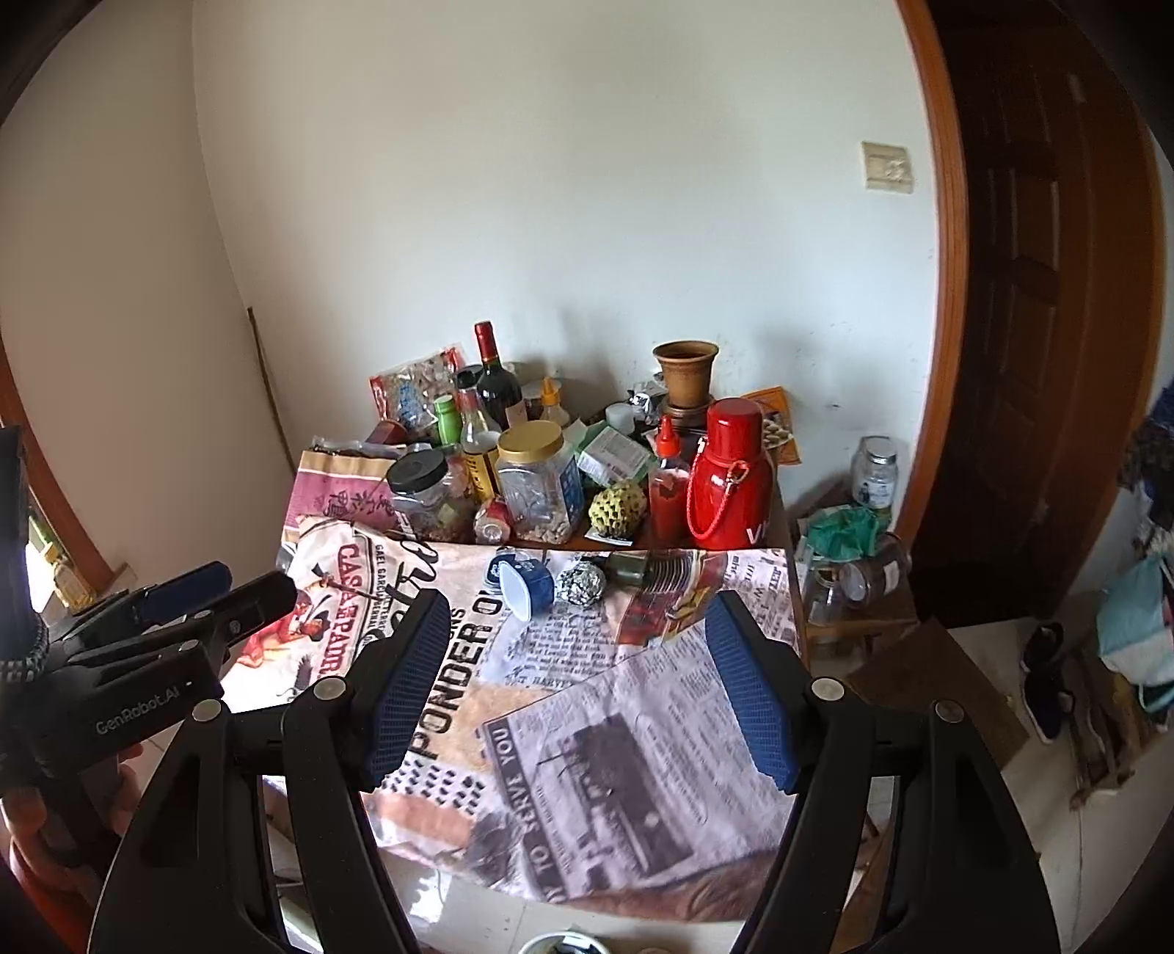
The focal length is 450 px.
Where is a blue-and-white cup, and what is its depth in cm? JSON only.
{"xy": [530, 588], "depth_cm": 50.3}
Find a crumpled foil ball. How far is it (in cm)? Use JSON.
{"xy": [582, 585], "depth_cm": 51.4}
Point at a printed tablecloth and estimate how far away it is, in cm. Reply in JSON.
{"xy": [661, 734], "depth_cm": 37.2}
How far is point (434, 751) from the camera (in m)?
0.39
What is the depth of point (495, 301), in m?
0.76
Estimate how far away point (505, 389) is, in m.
0.67
